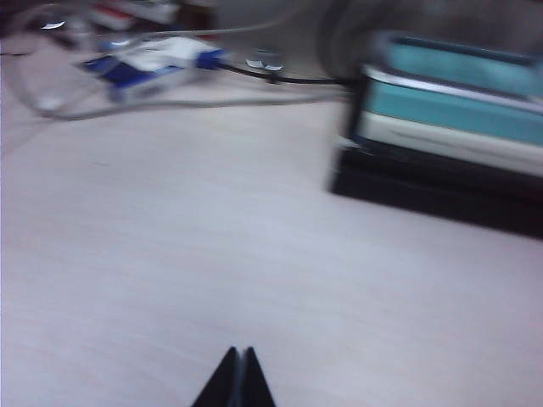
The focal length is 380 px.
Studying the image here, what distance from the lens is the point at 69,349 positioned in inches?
9.66

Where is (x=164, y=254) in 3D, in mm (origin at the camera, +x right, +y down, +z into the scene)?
(-90, 42, 311)

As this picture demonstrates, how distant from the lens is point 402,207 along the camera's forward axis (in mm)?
383

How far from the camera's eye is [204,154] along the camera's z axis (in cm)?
42.1

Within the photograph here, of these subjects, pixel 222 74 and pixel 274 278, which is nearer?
pixel 274 278

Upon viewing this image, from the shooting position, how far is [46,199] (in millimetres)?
344

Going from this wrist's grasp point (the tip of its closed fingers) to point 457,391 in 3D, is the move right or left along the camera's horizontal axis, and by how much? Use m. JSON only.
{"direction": "right", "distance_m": 0.126}

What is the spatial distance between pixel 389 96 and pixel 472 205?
130mm

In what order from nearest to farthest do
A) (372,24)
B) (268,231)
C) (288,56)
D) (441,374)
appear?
(441,374), (268,231), (372,24), (288,56)

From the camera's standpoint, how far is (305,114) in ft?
1.684

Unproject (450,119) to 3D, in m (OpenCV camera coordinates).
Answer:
(0.163, -0.078, 0.364)

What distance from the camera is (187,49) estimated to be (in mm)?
537

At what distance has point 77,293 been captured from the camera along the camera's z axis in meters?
0.276

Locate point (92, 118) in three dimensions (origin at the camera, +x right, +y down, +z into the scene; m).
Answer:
(-0.215, -0.098, 0.452)

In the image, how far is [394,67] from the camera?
0.385 meters

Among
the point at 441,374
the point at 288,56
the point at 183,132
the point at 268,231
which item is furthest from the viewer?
the point at 288,56

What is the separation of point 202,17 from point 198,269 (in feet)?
1.651

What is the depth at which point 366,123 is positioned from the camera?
0.378 m

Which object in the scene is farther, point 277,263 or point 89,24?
point 89,24

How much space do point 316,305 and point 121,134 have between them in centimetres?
29.2

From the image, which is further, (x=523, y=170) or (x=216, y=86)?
(x=216, y=86)

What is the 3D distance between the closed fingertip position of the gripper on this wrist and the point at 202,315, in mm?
188

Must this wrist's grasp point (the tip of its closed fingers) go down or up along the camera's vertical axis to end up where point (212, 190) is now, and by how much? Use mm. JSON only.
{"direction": "up", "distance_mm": 49}

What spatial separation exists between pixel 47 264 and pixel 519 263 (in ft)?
1.290

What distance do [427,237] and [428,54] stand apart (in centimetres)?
21.6

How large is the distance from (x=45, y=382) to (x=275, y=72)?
45.1 centimetres

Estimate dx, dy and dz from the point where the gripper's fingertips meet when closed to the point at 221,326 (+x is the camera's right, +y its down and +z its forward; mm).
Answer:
(-29, 49, 173)
